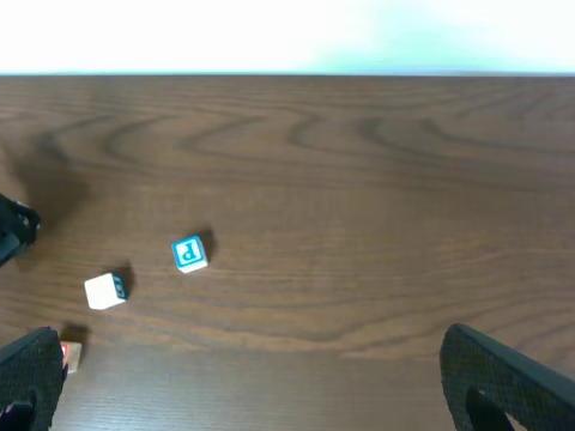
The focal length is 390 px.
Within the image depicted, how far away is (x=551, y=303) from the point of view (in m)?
0.446

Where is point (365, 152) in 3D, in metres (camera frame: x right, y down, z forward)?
(0.094, -0.077, 0.491)

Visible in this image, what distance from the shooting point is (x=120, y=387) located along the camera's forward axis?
398 millimetres

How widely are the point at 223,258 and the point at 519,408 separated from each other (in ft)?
1.275

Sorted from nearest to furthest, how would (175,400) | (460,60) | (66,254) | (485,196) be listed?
(175,400) → (66,254) → (485,196) → (460,60)

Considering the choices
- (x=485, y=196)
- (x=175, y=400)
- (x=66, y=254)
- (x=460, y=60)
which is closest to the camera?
(x=175, y=400)

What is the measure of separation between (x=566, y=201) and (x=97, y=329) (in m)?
0.554

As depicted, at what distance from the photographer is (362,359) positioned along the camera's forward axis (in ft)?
1.377

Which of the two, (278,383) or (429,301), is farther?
(429,301)

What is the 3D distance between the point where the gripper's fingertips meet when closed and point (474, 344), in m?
0.051

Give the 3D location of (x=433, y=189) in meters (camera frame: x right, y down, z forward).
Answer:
(0.170, -0.031, 0.480)

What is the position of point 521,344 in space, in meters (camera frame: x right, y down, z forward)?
(0.242, 0.134, 0.432)

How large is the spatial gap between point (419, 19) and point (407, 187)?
0.651 ft

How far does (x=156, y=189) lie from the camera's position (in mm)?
466

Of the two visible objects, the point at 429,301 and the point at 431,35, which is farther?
the point at 431,35

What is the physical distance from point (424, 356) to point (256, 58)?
41.7 centimetres

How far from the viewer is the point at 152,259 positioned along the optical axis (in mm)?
440

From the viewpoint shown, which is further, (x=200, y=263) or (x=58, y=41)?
(x=58, y=41)

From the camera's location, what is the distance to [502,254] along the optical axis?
460 millimetres

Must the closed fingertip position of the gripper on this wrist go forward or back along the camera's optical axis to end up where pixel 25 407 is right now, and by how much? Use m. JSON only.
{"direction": "back", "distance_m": 0.017}

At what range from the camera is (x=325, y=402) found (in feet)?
1.330

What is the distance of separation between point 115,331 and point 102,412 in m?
0.083

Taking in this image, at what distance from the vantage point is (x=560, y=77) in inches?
21.04

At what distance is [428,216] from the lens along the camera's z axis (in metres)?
0.470

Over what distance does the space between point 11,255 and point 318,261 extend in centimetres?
31.9

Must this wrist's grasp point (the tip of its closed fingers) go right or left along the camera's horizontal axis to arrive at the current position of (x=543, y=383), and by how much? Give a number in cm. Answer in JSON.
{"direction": "right", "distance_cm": 5.3}

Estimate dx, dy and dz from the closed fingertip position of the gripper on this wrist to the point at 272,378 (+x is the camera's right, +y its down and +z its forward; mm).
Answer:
(-6, 138, 315)
